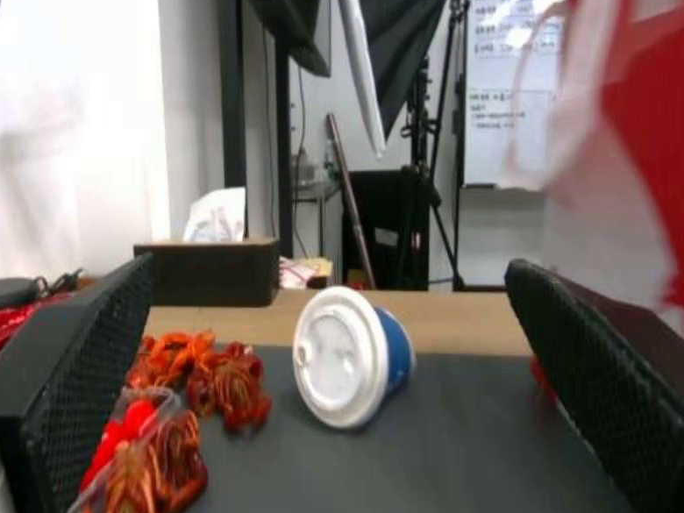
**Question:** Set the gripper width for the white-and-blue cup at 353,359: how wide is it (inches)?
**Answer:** Just about 4.4 inches.

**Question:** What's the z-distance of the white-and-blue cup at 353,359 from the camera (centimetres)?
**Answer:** The white-and-blue cup at 353,359 sits about 34.6 centimetres away.

